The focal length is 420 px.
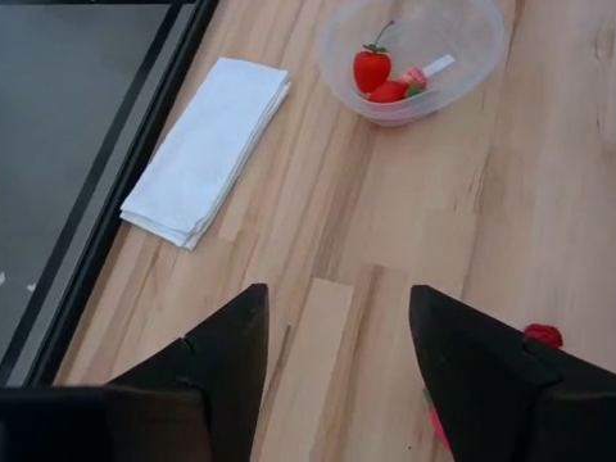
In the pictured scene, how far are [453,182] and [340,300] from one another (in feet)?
0.51

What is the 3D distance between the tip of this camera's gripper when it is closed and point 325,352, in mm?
280

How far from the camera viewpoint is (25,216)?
5.556 ft

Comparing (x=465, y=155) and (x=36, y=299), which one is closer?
(x=465, y=155)

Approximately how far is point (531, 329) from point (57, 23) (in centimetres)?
259.1

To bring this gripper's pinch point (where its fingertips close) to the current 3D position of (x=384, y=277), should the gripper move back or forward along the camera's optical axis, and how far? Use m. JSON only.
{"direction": "forward", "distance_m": 0.275}

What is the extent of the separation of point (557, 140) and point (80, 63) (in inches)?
85.23

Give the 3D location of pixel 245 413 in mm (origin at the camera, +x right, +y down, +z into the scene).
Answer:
(-12, 36, 81)

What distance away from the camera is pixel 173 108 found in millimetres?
531

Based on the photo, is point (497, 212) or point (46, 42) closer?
point (497, 212)

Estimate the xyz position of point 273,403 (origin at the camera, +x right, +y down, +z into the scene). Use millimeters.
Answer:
(-31, 154, 369)

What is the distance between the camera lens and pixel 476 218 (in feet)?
1.25

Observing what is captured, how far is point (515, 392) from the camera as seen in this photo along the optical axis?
0.208 feet

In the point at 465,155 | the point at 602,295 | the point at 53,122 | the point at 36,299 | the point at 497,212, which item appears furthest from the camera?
the point at 53,122

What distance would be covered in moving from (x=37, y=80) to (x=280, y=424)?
227.0cm

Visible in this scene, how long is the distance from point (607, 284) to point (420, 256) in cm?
14.8

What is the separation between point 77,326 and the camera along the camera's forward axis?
453 mm

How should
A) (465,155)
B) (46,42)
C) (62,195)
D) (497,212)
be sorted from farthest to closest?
(46,42) > (62,195) > (465,155) > (497,212)

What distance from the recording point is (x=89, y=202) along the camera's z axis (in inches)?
64.25

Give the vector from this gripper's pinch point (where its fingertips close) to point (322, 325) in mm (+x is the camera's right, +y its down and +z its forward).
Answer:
(5, 67, 274)

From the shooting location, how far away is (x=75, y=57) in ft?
6.51

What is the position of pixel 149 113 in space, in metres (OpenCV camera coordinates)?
(-0.199, -0.147, 0.518)

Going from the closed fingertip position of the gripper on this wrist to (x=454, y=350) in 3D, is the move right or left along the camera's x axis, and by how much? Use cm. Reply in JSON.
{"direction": "right", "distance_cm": 2.0}

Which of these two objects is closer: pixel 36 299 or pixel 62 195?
pixel 36 299

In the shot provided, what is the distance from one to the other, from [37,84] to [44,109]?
190 mm

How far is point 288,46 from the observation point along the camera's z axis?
1.700 feet

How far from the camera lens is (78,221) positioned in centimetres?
161.0
